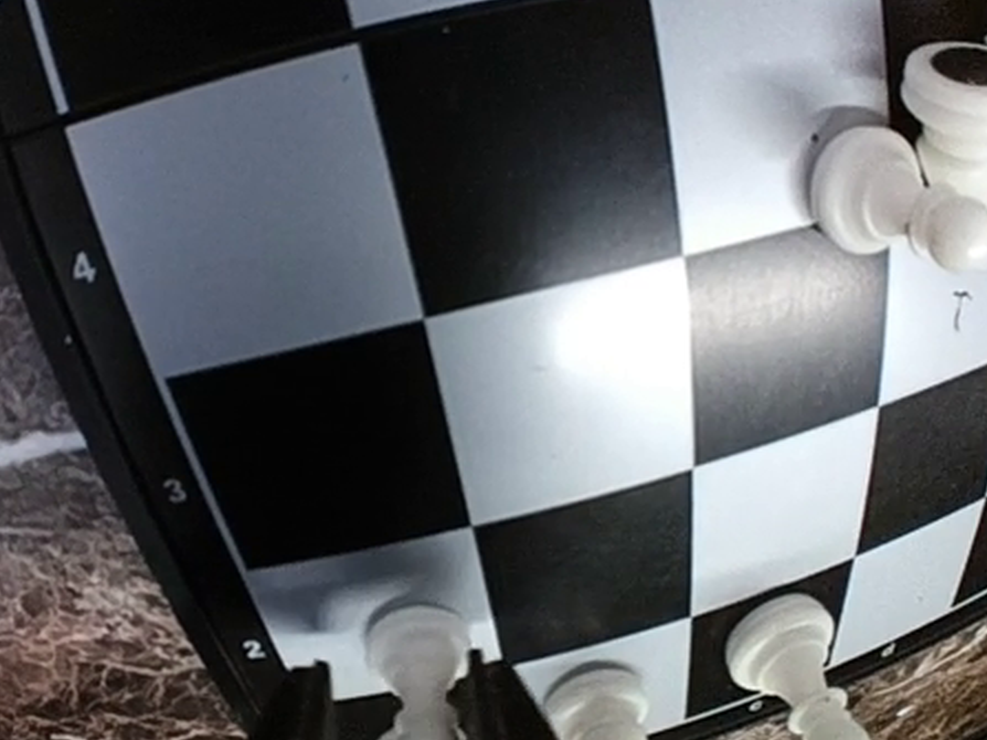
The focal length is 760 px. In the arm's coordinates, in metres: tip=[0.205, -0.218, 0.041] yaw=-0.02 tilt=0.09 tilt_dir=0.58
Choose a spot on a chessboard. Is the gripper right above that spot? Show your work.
Chessboard: pixel (418, 85)
Where the gripper would land: (400, 694)
Offset right in the picture ≈ 0.003 m
Offset up in the picture ≈ 0.076 m
Picture right, in the arm's axes = (cos(yaw), sin(yaw)) = (cos(-0.02), sin(-0.02)) = (1.000, -0.020)
Picture up, in the arm's axes = (-sin(yaw), cos(yaw)) = (0.020, 1.000)
Move = offset right × picture right + offset up × picture up = 0.003 × (1.000, -0.020) + 0.076 × (0.020, 1.000) = (0.005, 0.076) m
New position = tip + move = (0.205, -0.218) + (0.005, 0.076) = (0.210, -0.142) m
Distance to move = √(0.005² + 0.076²) = 0.076 m
Lined up (within 0.02 m)? 0.076 ≥ 0.02, so no
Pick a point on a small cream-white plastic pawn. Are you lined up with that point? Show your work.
Small cream-white plastic pawn: pixel (418, 643)
Where the gripper would land: (400, 694)
Offset right in the picture ≈ 0.003 m
Offset up in the picture ≈ 0.003 m
Picture right, in the arm's axes = (cos(yaw), sin(yaw)) = (cos(-0.02), sin(-0.02)) = (1.000, -0.020)
Picture up, in the arm's axes = (-sin(yaw), cos(yaw)) = (0.020, 1.000)
Move = offset right × picture right + offset up × picture up = 0.003 × (1.000, -0.020) + 0.003 × (0.020, 1.000) = (0.003, 0.003) m
New position = tip + move = (0.205, -0.218) + (0.003, 0.003) = (0.208, -0.215) m
Distance to move = √(0.003² + 0.003²) = 0.004 m
Lined up (within 0.02 m)? 0.004 < 0.02, so yes
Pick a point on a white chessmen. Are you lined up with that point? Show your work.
White chessmen: pixel (778, 648)
Where the gripper would land: (400, 694)
Offset right in the picture ≈ 0.062 m
Offset up in the picture ≈ -0.008 m (measured parallel to the ground, though from here the point appears above the landing spot)
Picture right, in the arm's axes = (cos(yaw), sin(yaw)) = (cos(-0.02), sin(-0.02)) = (1.000, -0.020)
Picture up, in the arm's axes = (-sin(yaw), cos(yaw)) = (0.020, 1.000)
Move = offset right × picture right + offset up × picture up = 0.062 × (1.000, -0.020) + (-0.008) × (0.020, 1.000) = (0.062, -0.009) m
New position = tip + move = (0.205, -0.218) + (0.062, -0.009) = (0.267, -0.227) m
Distance to move = √(0.062² + (-0.009)²) = 0.063 m
Lined up (within 0.02 m)? 0.063 ≥ 0.02, so no
